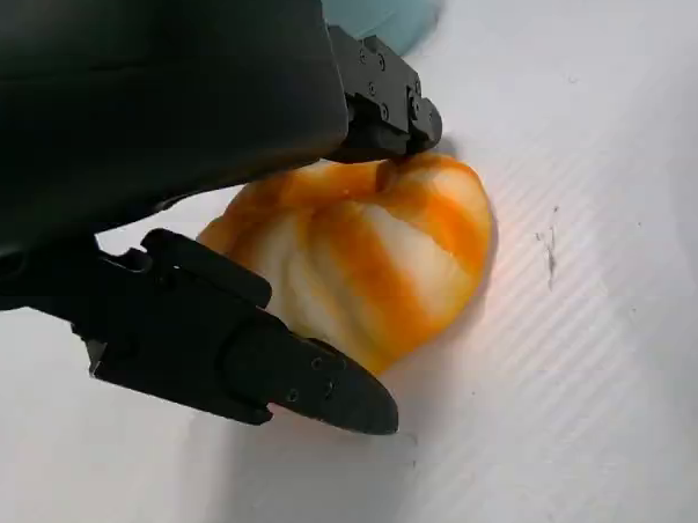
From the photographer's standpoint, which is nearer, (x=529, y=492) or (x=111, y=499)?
(x=529, y=492)

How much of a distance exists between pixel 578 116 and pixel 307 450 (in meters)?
0.15

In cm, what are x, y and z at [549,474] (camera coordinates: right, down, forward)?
(4.8, 5.2, 10.9)

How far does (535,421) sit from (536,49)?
150 millimetres

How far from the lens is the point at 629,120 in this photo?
0.15 m

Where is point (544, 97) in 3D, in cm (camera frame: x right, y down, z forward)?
(7.4, -6.2, 17.1)

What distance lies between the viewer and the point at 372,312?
0.13m

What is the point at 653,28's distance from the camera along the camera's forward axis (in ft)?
0.53

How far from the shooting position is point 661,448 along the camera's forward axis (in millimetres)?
101

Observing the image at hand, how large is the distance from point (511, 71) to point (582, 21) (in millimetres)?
34

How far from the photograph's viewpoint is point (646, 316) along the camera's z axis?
0.382 ft

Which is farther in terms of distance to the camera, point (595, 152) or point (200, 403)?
point (595, 152)

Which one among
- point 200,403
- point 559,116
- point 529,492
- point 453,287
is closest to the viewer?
point 200,403

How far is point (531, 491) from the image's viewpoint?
0.357 ft

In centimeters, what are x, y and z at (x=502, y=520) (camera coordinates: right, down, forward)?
(3.7, 6.3, 10.9)

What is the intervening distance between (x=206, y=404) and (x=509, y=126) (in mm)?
145

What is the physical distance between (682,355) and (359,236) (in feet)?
0.28

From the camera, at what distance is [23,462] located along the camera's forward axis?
210mm

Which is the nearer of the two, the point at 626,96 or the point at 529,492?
the point at 529,492

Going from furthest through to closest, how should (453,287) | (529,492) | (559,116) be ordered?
1. (559,116)
2. (453,287)
3. (529,492)

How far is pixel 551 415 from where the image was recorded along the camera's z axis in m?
0.12

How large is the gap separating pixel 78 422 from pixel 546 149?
227 millimetres

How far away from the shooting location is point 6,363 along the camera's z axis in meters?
0.26
